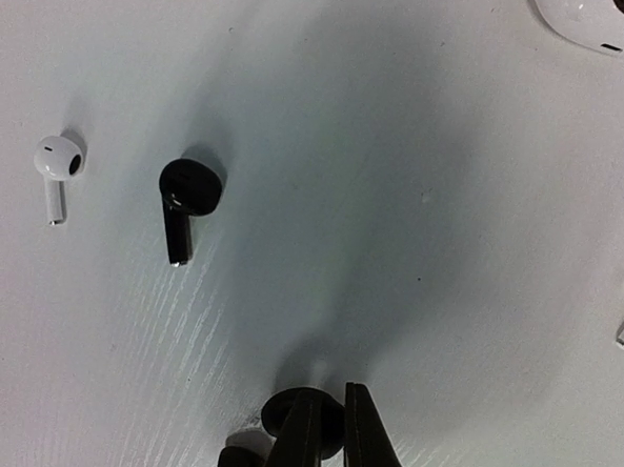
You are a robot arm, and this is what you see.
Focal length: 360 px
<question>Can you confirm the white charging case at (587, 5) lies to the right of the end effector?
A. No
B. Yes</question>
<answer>B</answer>
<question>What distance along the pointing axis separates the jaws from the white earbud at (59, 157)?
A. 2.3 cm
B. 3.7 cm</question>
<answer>B</answer>
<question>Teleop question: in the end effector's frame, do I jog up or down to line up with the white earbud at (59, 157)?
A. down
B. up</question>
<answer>B</answer>
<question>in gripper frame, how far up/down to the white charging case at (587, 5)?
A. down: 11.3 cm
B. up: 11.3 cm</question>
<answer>B</answer>
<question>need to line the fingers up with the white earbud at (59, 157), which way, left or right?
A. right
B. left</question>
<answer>B</answer>
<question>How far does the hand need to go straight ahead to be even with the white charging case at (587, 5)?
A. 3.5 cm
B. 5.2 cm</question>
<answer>A</answer>
